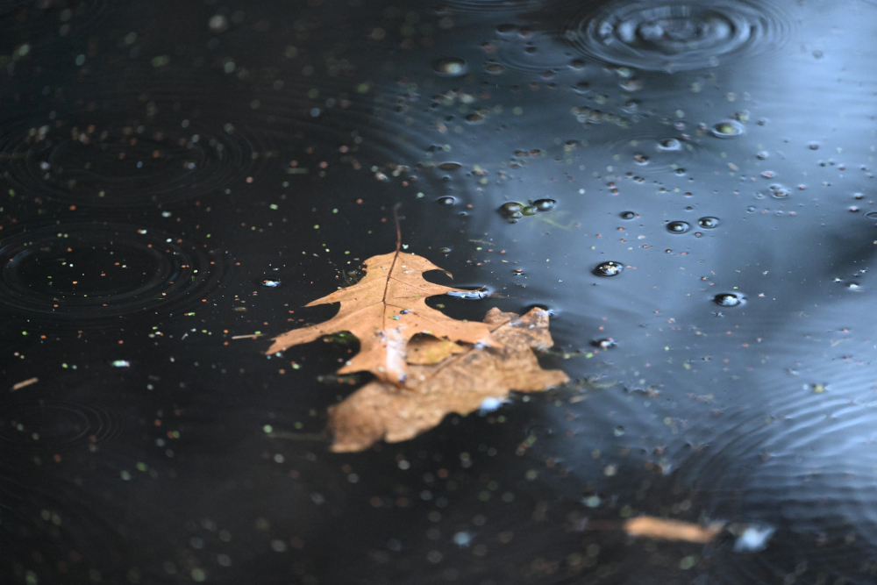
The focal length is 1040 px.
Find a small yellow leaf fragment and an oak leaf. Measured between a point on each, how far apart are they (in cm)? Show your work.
Small yellow leaf fragment: pixel (672, 529), depth ≈ 45.8 cm
Oak leaf: pixel (447, 383), depth ≈ 50.2 cm
Gap in the image plane ≈ 11.6 cm
Depth gap = 50.2 - 45.8 = 4.4 cm
Total distance = √(gap in the image plane² + depth gap²) = √(11.6² + 4.4²) = 12.4 cm
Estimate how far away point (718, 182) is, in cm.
63.7
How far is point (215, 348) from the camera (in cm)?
53.2
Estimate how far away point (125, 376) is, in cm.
51.8
